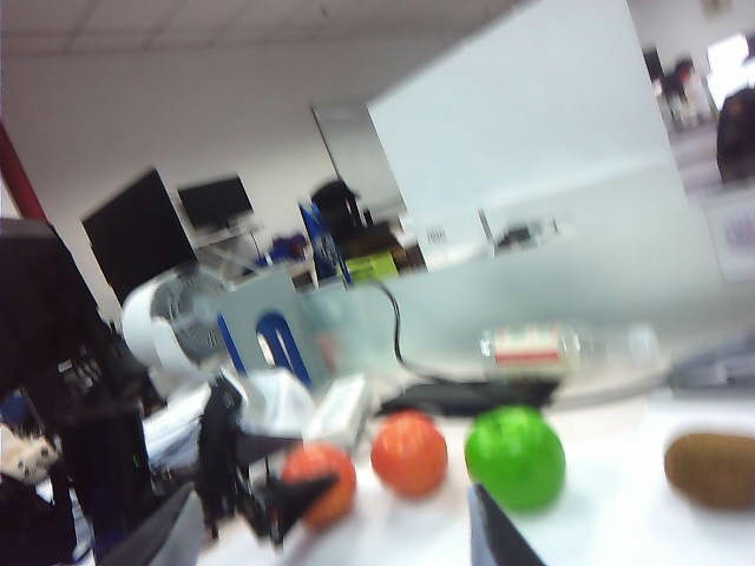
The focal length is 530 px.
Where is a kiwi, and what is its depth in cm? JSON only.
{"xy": [709, 466], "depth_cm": 34.9}
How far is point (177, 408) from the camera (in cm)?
89.7
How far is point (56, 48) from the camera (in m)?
3.655
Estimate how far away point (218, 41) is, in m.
4.488
